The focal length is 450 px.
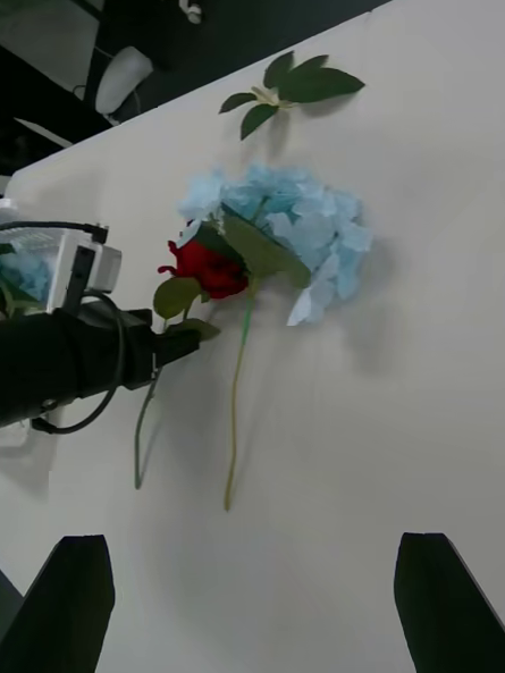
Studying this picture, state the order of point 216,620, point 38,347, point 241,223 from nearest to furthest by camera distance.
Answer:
point 241,223 → point 38,347 → point 216,620

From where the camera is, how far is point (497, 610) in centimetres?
27.1

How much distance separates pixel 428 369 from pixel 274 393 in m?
0.14

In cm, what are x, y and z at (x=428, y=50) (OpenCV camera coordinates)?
(14.3, -23.2, 35.6)

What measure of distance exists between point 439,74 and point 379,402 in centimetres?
26.1

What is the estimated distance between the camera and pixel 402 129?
0.36 metres

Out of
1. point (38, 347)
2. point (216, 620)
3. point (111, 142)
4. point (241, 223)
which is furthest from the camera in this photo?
point (111, 142)

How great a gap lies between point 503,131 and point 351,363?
0.20 meters

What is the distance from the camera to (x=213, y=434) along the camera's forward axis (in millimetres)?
442

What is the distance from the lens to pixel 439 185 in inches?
13.13

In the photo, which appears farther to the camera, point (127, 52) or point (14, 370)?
point (127, 52)

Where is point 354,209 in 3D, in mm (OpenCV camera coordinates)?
(84, -105, 368)

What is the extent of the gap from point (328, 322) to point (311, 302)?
46 millimetres

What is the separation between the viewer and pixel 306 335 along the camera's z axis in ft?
1.28

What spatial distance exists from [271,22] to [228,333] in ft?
5.19

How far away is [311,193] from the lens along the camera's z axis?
34.2 centimetres

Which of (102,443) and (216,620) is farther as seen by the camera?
(102,443)

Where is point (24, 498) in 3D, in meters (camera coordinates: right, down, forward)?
(-0.352, 0.251, 0.681)

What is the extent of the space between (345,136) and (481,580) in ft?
1.16

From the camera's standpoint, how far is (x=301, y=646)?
0.35 meters

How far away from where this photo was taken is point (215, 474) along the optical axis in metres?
0.43

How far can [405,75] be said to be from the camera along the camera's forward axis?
0.37 metres

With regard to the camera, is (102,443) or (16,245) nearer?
(102,443)
